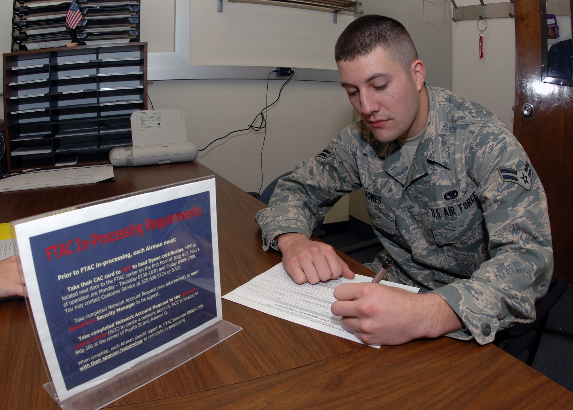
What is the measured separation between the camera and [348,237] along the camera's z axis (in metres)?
2.95

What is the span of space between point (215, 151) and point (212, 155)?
0.03 metres

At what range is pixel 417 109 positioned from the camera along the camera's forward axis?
983 millimetres

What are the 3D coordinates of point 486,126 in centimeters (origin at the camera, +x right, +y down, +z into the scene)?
(45, -18, 88)

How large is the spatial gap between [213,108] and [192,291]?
1874mm

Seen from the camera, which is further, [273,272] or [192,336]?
[273,272]

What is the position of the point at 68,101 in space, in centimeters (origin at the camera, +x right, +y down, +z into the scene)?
(-94, -45, 166)

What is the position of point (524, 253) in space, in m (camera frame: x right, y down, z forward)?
(0.41, 0.08, 0.67)

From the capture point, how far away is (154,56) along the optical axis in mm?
2033

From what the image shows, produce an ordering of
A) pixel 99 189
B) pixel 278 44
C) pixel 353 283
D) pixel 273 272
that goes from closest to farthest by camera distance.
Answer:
pixel 353 283 → pixel 273 272 → pixel 99 189 → pixel 278 44

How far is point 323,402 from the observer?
0.44m

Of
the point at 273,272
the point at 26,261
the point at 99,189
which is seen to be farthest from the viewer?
the point at 99,189

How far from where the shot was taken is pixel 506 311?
2.04ft

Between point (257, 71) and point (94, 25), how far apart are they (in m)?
0.88

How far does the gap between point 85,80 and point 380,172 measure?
1.33 metres

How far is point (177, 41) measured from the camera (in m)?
2.07

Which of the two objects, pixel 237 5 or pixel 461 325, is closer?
pixel 461 325

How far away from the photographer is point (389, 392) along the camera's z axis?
17.8 inches

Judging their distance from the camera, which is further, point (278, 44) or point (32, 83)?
point (278, 44)

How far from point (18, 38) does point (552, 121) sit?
2.57 m

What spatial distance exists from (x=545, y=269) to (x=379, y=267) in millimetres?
569

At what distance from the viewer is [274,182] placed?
4.93 feet

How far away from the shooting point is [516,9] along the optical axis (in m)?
1.99
